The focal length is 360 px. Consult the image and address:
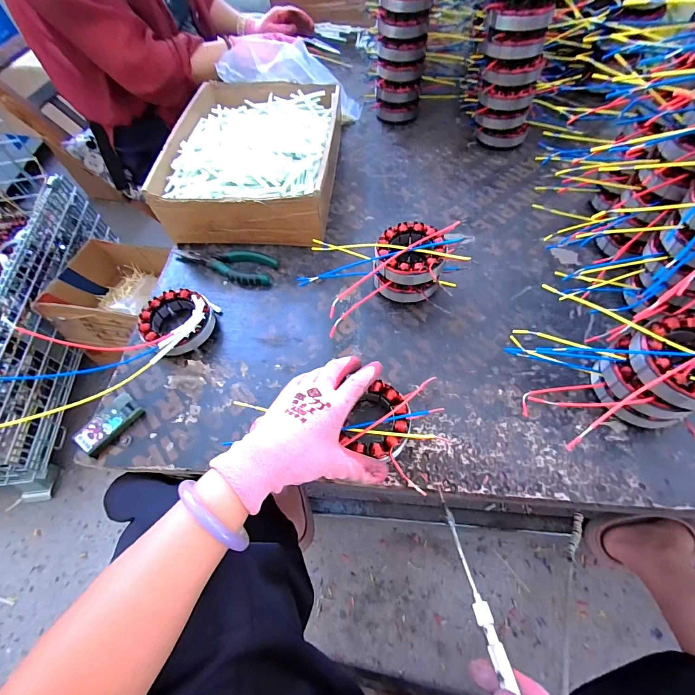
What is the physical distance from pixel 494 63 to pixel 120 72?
0.666m

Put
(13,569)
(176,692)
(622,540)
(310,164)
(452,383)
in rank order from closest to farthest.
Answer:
(176,692)
(452,383)
(310,164)
(622,540)
(13,569)

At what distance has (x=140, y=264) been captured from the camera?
1014 millimetres

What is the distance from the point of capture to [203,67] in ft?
2.300

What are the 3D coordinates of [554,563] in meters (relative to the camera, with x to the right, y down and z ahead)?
(0.441, 0.462, 0.767)

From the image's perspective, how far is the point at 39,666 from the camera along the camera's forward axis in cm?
22.4

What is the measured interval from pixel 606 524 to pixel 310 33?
1193mm

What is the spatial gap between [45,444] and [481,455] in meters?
1.014

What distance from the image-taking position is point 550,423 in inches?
14.91

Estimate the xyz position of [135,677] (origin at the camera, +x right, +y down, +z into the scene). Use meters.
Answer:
(-0.137, 0.213, 0.232)

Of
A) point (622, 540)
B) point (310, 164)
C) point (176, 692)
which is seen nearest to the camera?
point (176, 692)

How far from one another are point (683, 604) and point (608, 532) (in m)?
0.134

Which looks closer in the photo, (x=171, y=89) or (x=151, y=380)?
(x=151, y=380)

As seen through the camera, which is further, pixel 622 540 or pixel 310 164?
pixel 622 540

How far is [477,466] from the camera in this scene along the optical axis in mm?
360

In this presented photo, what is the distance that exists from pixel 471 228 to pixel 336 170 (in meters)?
0.260

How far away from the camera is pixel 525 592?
29.20 inches

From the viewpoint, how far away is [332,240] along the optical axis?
0.541 m

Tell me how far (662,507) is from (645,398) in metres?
0.104

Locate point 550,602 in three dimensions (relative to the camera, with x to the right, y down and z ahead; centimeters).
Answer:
(41.3, 52.0, 73.2)

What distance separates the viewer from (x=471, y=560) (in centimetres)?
79.2

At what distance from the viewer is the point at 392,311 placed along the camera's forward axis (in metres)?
0.469
